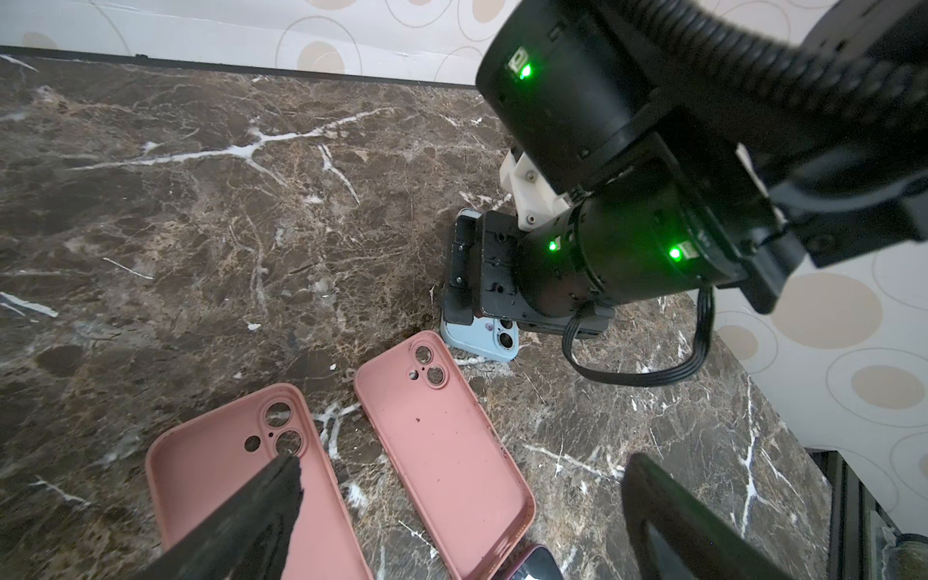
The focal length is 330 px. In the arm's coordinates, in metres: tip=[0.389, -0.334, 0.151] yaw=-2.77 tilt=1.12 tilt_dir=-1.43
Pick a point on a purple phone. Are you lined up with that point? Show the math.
Purple phone: at (536, 557)
Spot straight below the gripper: (358, 505)
Gap right in the image ≈ 0.120 m
Gap up in the image ≈ -0.026 m
Image right, in the arm's axes = (cos(yaw), sin(yaw)) = (cos(-2.77), sin(-2.77)) = (-0.932, -0.363)
Image up, in the arm's axes = (-sin(yaw), cos(yaw)) = (0.363, -0.932)
Move = gap right · image right + gap up · image up = 0.120 · (-0.932, -0.363) + (-0.026) · (0.363, -0.932) = (-0.121, -0.019) m
New position = tip + move = (0.389, -0.334) + (-0.121, -0.019) = (0.268, -0.353) m
Length of the move = √((-0.121)² + (-0.019)²) = 0.122 m
Lined up (within 0.02 m)? 0.122 ≥ 0.02, so no
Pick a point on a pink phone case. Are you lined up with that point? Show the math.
Pink phone case: at (465, 484)
Spot straight below the gripper: (358, 505)
Gap right in the image ≈ 0.071 m
Gap up in the image ≈ 0.013 m
Image right, in the arm's axes = (cos(yaw), sin(yaw)) = (cos(-2.77), sin(-2.77)) = (-0.932, -0.363)
Image up, in the arm's axes = (-sin(yaw), cos(yaw)) = (0.363, -0.932)
Move = gap right · image right + gap up · image up = 0.071 · (-0.932, -0.363) + 0.013 · (0.363, -0.932) = (-0.061, -0.038) m
New position = tip + move = (0.389, -0.334) + (-0.061, -0.038) = (0.328, -0.372) m
Length of the move = √((-0.061)² + (-0.038)²) = 0.072 m
Lined up (within 0.02 m)? 0.072 ≥ 0.02, so no
